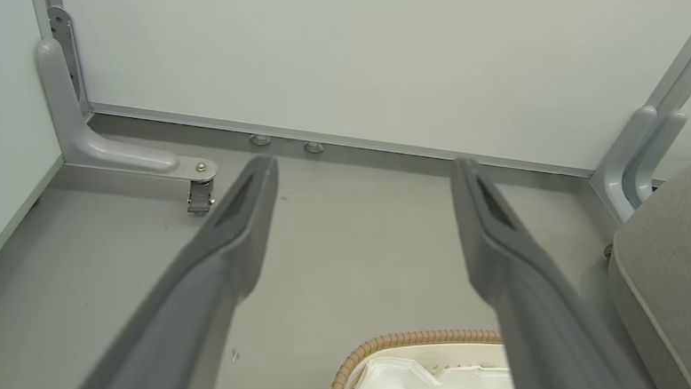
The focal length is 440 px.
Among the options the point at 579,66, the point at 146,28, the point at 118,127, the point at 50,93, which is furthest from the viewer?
the point at 118,127

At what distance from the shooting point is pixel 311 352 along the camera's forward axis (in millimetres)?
572

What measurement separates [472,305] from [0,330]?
0.61m

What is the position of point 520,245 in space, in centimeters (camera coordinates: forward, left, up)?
(7.7, -3.1, -0.9)

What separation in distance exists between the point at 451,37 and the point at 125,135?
58.7 centimetres

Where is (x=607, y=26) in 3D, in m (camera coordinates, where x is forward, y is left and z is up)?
(0.644, -0.413, 0.263)

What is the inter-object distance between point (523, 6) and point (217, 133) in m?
0.58

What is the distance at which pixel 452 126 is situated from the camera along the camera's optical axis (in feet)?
2.51

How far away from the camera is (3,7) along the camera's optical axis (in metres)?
0.42

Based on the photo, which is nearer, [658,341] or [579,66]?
[658,341]

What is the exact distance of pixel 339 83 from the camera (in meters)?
0.70

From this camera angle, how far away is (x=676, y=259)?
0.53m

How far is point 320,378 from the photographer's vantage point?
1.815ft

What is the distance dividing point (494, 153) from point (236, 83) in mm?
484

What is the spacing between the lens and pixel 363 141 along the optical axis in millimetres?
781

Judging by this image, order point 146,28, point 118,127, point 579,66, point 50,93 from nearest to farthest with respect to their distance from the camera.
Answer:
point 50,93 < point 146,28 < point 579,66 < point 118,127

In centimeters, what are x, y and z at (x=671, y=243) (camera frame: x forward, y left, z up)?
(53.4, -40.7, -6.2)

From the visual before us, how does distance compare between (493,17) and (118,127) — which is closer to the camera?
(493,17)

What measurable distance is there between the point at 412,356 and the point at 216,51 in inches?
19.83

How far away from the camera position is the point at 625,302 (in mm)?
611

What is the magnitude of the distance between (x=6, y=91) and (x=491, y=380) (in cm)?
61.6

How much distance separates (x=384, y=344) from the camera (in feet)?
1.39

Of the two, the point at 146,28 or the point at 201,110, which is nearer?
the point at 146,28
